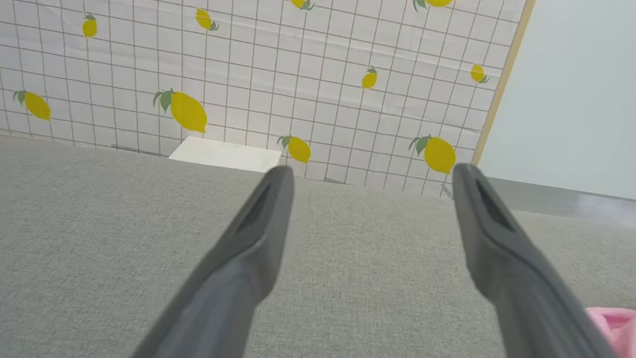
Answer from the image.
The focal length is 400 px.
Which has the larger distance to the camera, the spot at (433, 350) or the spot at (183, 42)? spot at (183, 42)
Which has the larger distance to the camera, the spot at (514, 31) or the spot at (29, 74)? spot at (29, 74)
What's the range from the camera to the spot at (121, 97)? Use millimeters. 913
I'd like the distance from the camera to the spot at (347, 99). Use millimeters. 874
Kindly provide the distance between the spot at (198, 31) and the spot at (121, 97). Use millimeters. 242
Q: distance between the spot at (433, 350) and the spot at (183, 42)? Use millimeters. 787
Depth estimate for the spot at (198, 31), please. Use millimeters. 824
